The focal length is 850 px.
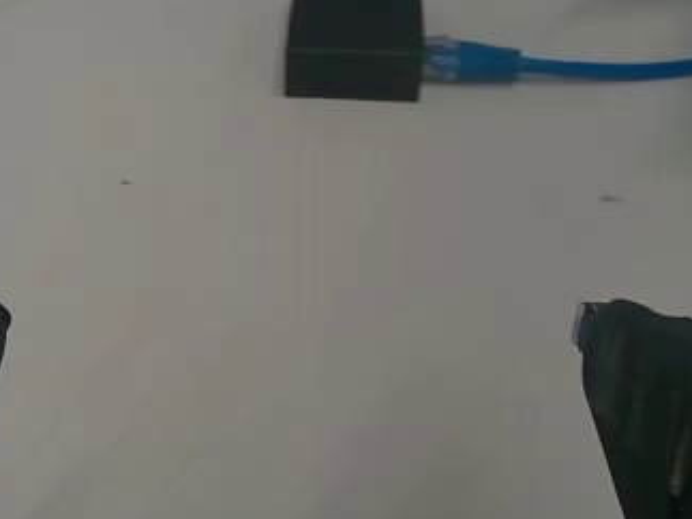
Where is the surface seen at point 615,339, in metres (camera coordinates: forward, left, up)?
(0.097, -0.029, -0.009)

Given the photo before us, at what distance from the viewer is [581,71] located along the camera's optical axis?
28.0 centimetres

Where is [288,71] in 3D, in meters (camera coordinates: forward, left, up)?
(0.266, 0.018, 0.059)

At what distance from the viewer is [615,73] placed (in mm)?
280

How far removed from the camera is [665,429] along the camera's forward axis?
86 mm

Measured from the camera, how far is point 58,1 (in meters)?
0.308

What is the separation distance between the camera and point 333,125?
26.4cm

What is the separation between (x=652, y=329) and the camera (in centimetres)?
9.2

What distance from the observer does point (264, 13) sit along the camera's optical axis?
0.303 m

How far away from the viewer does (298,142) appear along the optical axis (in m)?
0.258

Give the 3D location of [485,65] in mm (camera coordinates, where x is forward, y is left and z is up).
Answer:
(274, -43, 61)

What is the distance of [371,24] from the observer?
0.267 m
